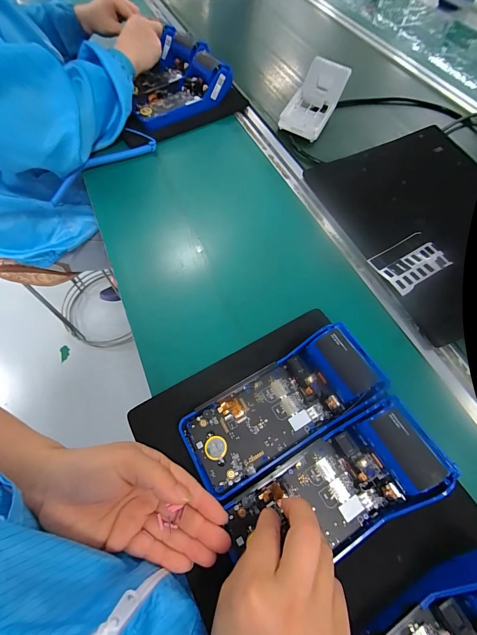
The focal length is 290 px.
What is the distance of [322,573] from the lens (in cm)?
18.3

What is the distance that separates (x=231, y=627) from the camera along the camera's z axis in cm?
16.4

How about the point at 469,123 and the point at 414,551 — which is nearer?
the point at 414,551

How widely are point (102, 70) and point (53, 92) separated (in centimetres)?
11.6

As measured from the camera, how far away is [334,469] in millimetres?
261

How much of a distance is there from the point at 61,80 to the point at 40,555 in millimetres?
546

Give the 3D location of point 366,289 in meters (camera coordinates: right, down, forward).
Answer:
(0.171, -0.037, 0.383)

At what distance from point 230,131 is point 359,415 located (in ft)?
1.713

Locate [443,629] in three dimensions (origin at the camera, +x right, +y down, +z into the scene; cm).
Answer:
(15.2, 23.1, 21.1)

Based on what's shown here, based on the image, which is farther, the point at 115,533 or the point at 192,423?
the point at 192,423

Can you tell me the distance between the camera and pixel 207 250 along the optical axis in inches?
23.55

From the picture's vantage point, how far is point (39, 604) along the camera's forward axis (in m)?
0.163

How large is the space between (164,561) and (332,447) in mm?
167

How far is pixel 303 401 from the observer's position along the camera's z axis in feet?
0.949

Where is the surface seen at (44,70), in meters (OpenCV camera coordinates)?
(-0.259, -0.330, 0.380)

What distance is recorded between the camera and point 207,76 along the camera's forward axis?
0.519m

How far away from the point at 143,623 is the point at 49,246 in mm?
628

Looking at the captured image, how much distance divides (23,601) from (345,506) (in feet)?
0.760

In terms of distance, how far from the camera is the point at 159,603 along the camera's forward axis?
19.3cm

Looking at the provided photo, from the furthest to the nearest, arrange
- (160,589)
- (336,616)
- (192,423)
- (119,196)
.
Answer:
1. (119,196)
2. (192,423)
3. (160,589)
4. (336,616)

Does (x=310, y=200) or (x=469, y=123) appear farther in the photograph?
(x=469, y=123)

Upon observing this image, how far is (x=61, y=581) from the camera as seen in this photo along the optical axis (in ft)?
0.584

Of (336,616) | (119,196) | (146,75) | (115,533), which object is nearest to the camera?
(336,616)
